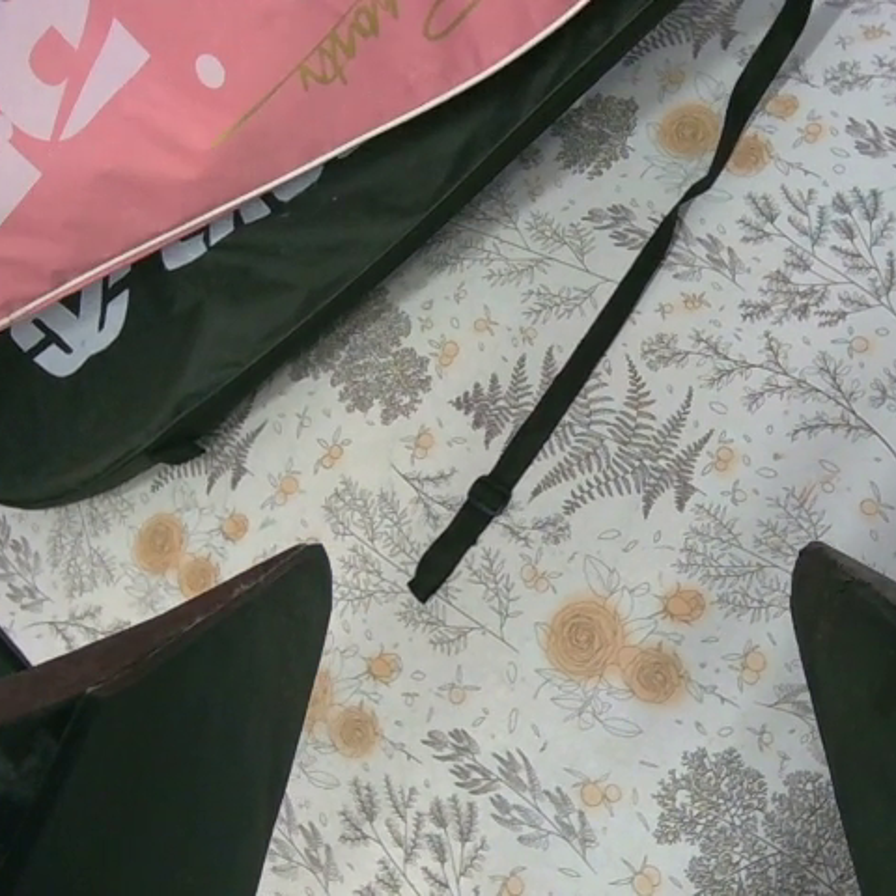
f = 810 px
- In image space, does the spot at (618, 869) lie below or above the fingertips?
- below
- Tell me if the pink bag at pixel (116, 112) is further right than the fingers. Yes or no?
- no
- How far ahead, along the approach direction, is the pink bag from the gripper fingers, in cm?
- ~32.3 cm
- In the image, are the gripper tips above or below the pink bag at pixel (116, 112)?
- below
